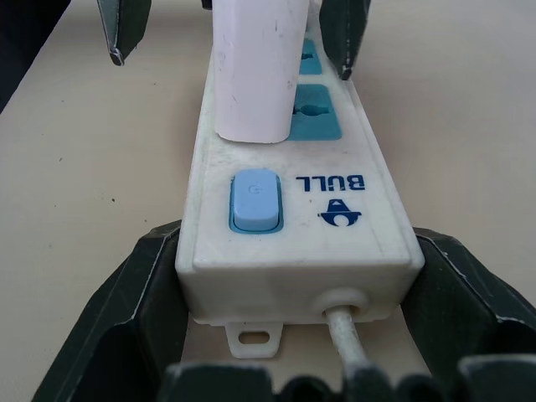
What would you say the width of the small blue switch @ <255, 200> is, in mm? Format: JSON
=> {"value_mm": 12}
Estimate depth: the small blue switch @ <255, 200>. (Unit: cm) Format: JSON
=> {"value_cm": 7.8}
